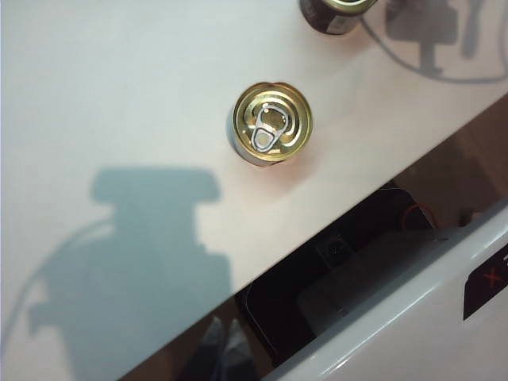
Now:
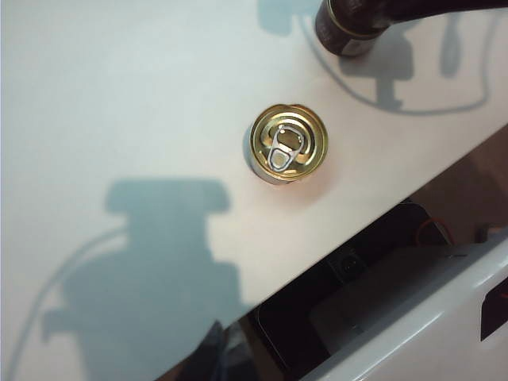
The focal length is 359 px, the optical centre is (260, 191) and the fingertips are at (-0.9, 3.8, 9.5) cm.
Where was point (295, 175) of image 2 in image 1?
[280, 155]
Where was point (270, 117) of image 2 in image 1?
[253, 95]
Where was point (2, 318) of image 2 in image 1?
out of view
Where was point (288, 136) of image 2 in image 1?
[272, 115]
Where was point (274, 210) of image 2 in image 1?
[259, 192]
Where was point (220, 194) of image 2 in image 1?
[208, 183]
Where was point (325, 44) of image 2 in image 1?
[309, 20]
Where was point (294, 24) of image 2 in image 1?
out of view
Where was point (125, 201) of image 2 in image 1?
[111, 190]
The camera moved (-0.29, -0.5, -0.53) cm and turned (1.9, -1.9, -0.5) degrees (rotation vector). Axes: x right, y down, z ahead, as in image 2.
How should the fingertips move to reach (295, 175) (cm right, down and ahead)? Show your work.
In image 1: (280, 155)
Lens distortion: small
Corrected for the turn = (280, 155) rotated by (-1.9, 1.9, 0.5) degrees = (292, 167)
Parallax in y = 167 - 175 = -8 px, too small to triangulate
Depth: about 24.6 cm
Right of the camera = (x - centre x) * depth / focal length = (295 - 260) * 24.6 / 359 = 2.4 cm
Down from the camera = (y - centre y) * depth / focal length = (175 - 191) * 24.6 / 359 = -1.1 cm
From the fingertips = (right, down, depth) - fingertips = (2.4, -1.1, 24.6) - (-0.9, 3.8, 9.5) = (3.3, -4.9, 15.1) cm
Would the fingertips close on that exact spot? no
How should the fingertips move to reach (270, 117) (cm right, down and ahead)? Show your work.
In image 1: (253, 95)
Lens distortion: small
Corrected for the turn = (253, 95) rotated by (-1.9, 1.9, 0.5) degrees = (266, 108)
Parallax in y = 108 - 117 = -9 px, too small to triangulate
Depth: about 24.7 cm
Right of the camera = (x - centre x) * depth / focal length = (270 - 260) * 24.7 / 359 = 0.7 cm
Down from the camera = (y - centre y) * depth / focal length = (117 - 191) * 24.7 / 359 = -5.1 cm
From the fingertips = (right, down, depth) - fingertips = (0.7, -5.1, 24.7) - (-0.9, 3.8, 9.5) = (1.6, -8.9, 15.2) cm
Would the fingertips close on that exact spot? no
